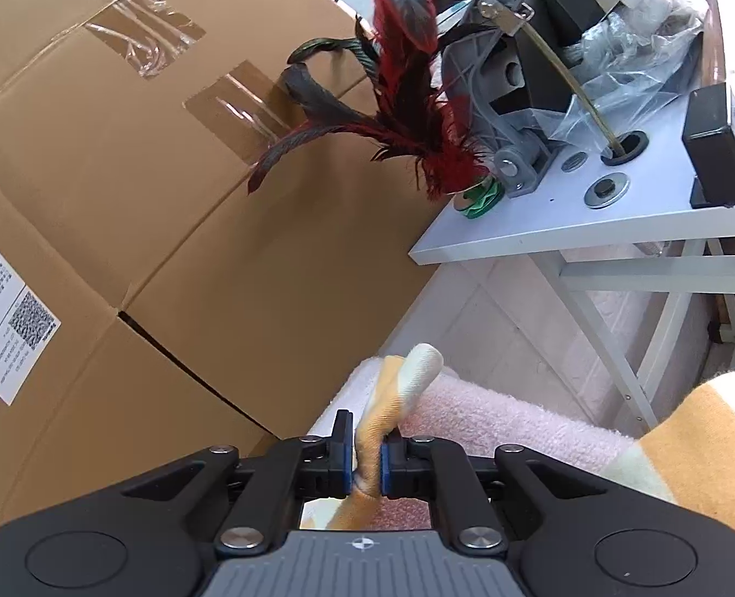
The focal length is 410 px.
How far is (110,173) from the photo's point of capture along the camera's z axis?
9.07 inches

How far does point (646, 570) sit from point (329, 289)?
11.08 inches

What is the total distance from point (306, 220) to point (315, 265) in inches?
1.38

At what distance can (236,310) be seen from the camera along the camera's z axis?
27.4 centimetres

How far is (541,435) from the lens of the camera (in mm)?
126

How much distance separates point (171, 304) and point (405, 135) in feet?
0.631

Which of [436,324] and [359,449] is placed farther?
[436,324]

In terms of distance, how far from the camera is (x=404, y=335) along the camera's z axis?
36.2cm

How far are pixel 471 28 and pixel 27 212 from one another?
0.995 ft

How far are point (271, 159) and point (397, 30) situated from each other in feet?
0.350

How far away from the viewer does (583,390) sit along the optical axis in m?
0.488

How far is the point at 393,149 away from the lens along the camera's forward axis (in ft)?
0.891

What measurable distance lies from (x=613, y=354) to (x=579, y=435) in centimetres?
32.9

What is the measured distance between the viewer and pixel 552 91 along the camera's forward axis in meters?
0.208

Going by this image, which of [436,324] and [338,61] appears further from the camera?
[436,324]

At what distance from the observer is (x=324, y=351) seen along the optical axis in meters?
0.304

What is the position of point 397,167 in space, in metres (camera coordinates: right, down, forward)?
(0.026, -0.114, 0.339)

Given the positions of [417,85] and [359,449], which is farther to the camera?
[417,85]

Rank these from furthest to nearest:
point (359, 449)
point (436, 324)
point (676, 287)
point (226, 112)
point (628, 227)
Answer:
1. point (436, 324)
2. point (226, 112)
3. point (676, 287)
4. point (628, 227)
5. point (359, 449)

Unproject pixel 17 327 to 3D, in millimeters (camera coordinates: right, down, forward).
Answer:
(-239, 15, 199)

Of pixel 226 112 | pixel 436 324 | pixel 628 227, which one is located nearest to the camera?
pixel 628 227

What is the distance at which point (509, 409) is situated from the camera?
148 mm

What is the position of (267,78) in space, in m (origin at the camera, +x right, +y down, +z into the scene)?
(-0.079, -0.178, 0.285)
